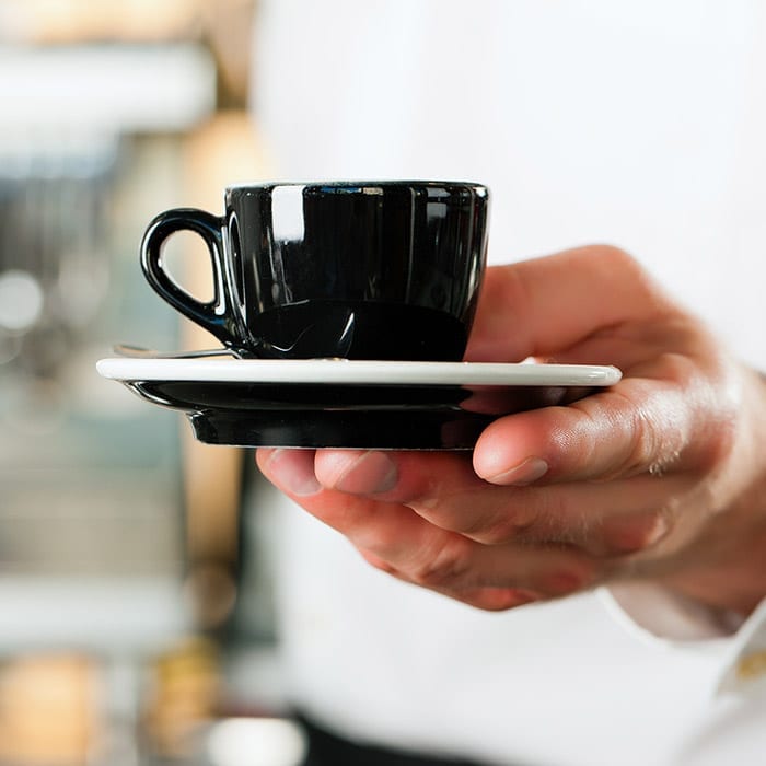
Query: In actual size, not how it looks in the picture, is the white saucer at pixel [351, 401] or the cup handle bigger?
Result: the white saucer
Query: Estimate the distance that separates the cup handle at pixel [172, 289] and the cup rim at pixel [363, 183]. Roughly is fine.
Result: 6 cm
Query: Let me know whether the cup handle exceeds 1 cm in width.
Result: yep
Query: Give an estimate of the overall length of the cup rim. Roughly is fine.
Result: 7 cm
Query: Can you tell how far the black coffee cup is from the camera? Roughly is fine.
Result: 50 cm
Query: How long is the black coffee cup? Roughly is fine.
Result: 9 cm
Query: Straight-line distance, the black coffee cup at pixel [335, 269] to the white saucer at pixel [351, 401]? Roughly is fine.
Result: 8 cm
